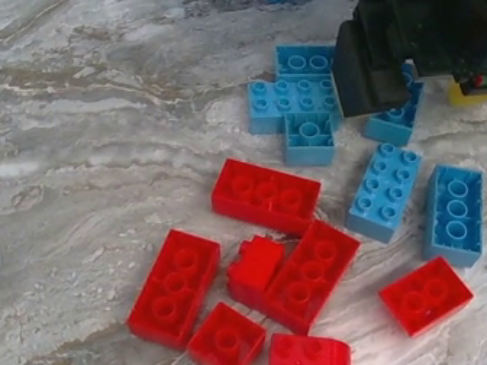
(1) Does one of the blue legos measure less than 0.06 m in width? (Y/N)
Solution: Y
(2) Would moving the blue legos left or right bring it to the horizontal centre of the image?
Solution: Left
